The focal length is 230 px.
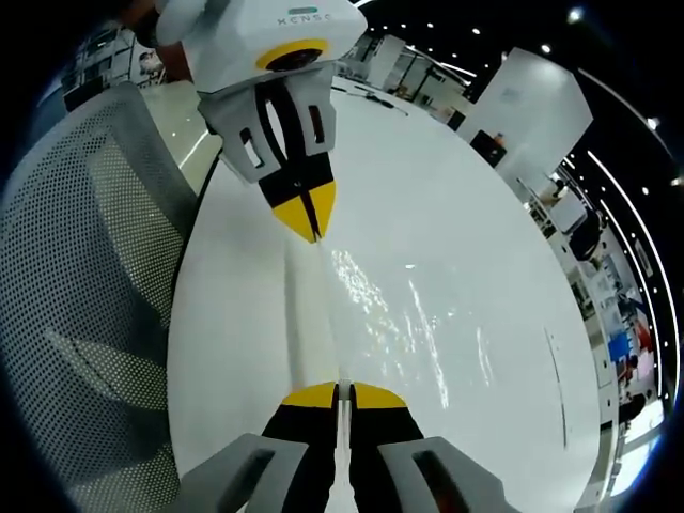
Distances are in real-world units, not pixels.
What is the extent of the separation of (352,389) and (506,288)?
36.4 centimetres

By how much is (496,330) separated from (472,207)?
0.31 metres

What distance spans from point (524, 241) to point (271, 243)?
70.1 centimetres

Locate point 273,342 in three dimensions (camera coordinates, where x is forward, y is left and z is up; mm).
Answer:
(159, 53, -55)

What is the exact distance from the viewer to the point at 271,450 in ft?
0.16

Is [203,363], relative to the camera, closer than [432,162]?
Yes

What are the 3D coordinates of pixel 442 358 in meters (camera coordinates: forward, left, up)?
(0.202, -0.102, -0.090)

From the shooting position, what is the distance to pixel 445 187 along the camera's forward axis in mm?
442

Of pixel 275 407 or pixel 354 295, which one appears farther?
pixel 354 295

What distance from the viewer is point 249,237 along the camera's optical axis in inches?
7.89

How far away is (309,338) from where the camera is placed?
171 mm

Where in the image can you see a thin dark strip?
(556,369)

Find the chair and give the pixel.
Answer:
(75, 278)

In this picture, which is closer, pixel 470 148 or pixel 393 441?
pixel 393 441

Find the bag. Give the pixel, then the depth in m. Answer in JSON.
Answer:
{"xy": [374, 310], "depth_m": 0.206}

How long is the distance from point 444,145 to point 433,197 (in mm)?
526

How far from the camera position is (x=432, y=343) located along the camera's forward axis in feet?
0.68

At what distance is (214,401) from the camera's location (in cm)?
11.8

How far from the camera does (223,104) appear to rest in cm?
8.8

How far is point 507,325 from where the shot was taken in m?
0.27
